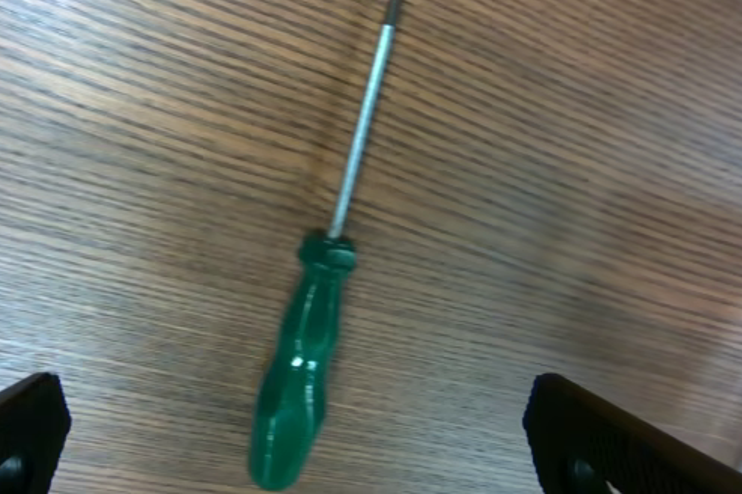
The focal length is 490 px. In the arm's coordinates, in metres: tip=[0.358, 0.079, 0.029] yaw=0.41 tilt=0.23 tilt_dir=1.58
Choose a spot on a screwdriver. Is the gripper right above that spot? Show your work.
Screwdriver: at (291, 401)
Going straight down, the gripper lands at: (286, 329)
Gap right in the image ≈ 0.001 m
Gap up in the image ≈ -0.019 m
Image right, in the arm's axes = (cos(yaw), sin(yaw)) = (cos(0.41), sin(0.41)) = (0.917, 0.399)
Image up, in the arm's axes = (-sin(yaw), cos(yaw)) = (-0.399, 0.917)
Move = gap right × image right + gap up × image up = 0.001 × (0.917, 0.399) + (-0.019) × (-0.399, 0.917) = (0.008, -0.017) m
Target = tip + move = (0.358, 0.079) + (0.008, -0.017) = (0.366, 0.062) m
Length of the move = √(0.008² + (-0.017)²) = 0.019 m
Lined up (within 0.02 m)? 0.019 < 0.02, so yes
